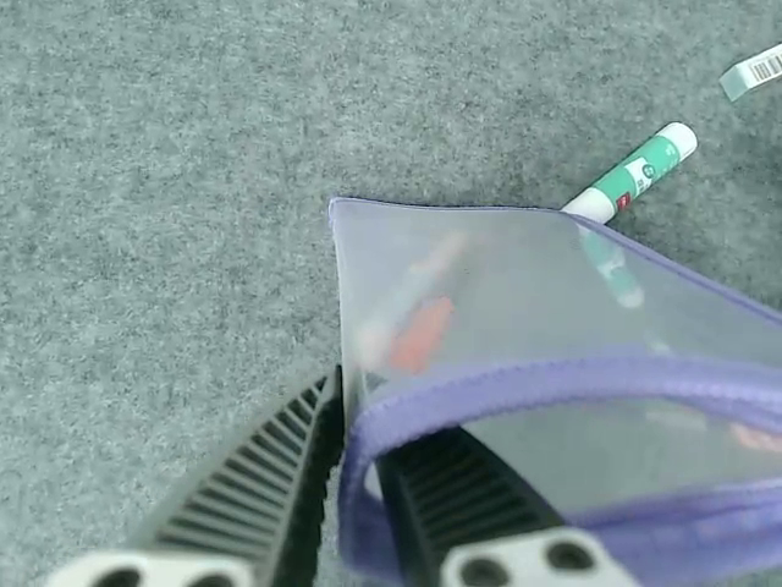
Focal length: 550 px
Query: Tell me how wide the green-and-white glue stick is.
Result: 0.7 in
Query: which one is more distant the translucent pouch or the green-and-white glue stick
Result: the green-and-white glue stick
Query: Next: overall length of the green-and-white glue stick.
Result: 2.8 in
